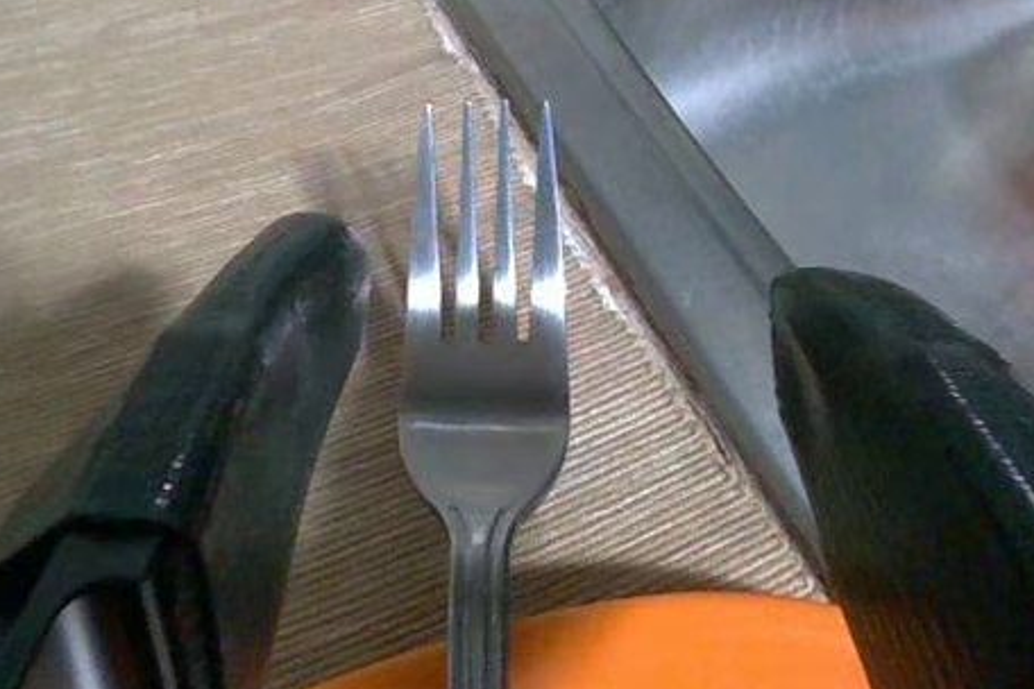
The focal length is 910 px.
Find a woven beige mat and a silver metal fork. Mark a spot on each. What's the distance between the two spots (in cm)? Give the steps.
Woven beige mat: at (17, 80), depth ≈ 21.0 cm
Silver metal fork: at (479, 354), depth ≈ 14.7 cm
Offset in the image plane ≈ 11.9 cm
Depth offset = 21.0 − 14.7 = 6.3 cm
Distance = √(offset in the image plane² + depth offset²) = √(11.9² + 6.3²) = 13.5 cm
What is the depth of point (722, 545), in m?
0.14
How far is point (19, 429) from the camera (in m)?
0.16
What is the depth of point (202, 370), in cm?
7.1
